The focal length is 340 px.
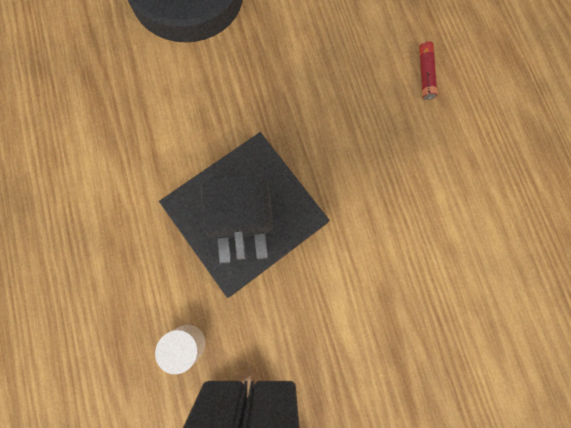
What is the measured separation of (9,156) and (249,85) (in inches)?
7.08

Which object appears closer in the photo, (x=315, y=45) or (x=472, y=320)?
(x=472, y=320)

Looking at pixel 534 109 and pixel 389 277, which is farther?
pixel 534 109

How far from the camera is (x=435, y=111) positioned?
10.23 inches

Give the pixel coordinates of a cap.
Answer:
[179,349]

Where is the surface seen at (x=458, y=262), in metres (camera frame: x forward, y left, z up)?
(0.239, -0.122, -0.034)

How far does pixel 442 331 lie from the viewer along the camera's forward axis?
0.752ft

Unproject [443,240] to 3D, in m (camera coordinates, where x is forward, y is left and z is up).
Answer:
(0.241, -0.113, -0.019)

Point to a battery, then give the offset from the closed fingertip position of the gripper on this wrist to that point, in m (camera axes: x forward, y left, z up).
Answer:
(428, 70), offset (0.147, -0.120, 0.169)

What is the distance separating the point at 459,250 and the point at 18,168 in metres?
0.32

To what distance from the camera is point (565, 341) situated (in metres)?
0.23

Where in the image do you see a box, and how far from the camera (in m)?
(285, 208), 0.219 m

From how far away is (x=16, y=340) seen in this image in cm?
21.8

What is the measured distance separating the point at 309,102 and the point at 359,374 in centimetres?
19.6

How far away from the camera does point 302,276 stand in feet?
0.76

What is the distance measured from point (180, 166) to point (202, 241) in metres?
0.07

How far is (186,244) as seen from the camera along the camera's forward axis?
234mm

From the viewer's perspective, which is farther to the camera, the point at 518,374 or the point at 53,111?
the point at 53,111

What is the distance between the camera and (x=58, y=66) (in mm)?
255

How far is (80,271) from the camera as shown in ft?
0.75

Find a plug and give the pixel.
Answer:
[236,212]
